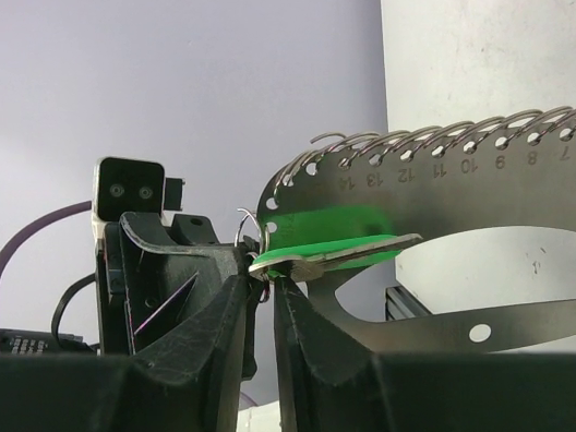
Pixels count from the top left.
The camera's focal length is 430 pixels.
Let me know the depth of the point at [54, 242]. Around 27 in
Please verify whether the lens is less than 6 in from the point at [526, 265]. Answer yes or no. No
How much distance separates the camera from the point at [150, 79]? Around 26 in
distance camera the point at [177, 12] Around 26 in
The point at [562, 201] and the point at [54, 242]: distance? Around 29 in
